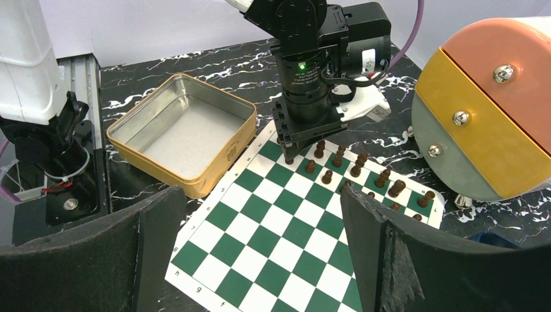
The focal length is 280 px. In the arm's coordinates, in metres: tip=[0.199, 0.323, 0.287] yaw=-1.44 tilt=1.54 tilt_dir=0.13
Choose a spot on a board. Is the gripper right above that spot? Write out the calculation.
Board: pixel (260, 260)
Spot straight below the gripper: (259, 302)
Offset right in the image ≈ 0.001 m
Offset up in the image ≈ 0.053 m
Image right, in the arm's axes = (cos(yaw), sin(yaw)) = (cos(-1.44), sin(-1.44)) = (0.130, -0.991)
Image up, in the arm's axes = (-sin(yaw), cos(yaw)) = (0.991, 0.130)
Move = offset right × image right + offset up × image up = 0.001 × (0.130, -0.991) + 0.053 × (0.991, 0.130) = (0.053, 0.006) m
Goal = tip + move = (0.199, 0.323) + (0.053, 0.006) = (0.252, 0.329) m
Distance to move = √(0.053² + 0.006²) = 0.053 m
Lined up (within 0.02 m)? 0.053 ≥ 0.02, so no
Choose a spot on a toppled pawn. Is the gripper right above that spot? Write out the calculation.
Toppled pawn: pixel (326, 179)
Spot straight below the gripper: (259, 302)
Offset right in the image ≈ 0.107 m
Offset up in the image ≈ 0.182 m
Image right, in the arm's axes = (cos(yaw), sin(yaw)) = (cos(-1.44), sin(-1.44)) = (0.130, -0.991)
Image up, in the arm's axes = (-sin(yaw), cos(yaw)) = (0.991, 0.130)
Move = offset right × image right + offset up × image up = 0.107 × (0.130, -0.991) + 0.182 × (0.991, 0.130) = (0.194, -0.082) m
Goal = tip + move = (0.199, 0.323) + (0.194, -0.082) = (0.393, 0.241) m
Distance to move = √(0.194² + (-0.082)²) = 0.211 m
Lined up (within 0.02 m)? 0.211 ≥ 0.02, so no
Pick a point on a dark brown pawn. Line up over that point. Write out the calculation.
Dark brown pawn: pixel (398, 185)
Spot straight below the gripper: (259, 302)
Offset right in the image ≈ 0.214 m
Offset up in the image ≈ 0.156 m
Image right, in the arm's axes = (cos(yaw), sin(yaw)) = (cos(-1.44), sin(-1.44)) = (0.130, -0.991)
Image up, in the arm's axes = (-sin(yaw), cos(yaw)) = (0.991, 0.130)
Move = offset right × image right + offset up × image up = 0.214 × (0.130, -0.991) + 0.156 × (0.991, 0.130) = (0.182, -0.192) m
Goal = tip + move = (0.199, 0.323) + (0.182, -0.192) = (0.381, 0.131) m
Distance to move = √(0.182² + (-0.192)²) = 0.265 m
Lined up to begin with (within 0.02 m)? 0.265 ≥ 0.02, so no
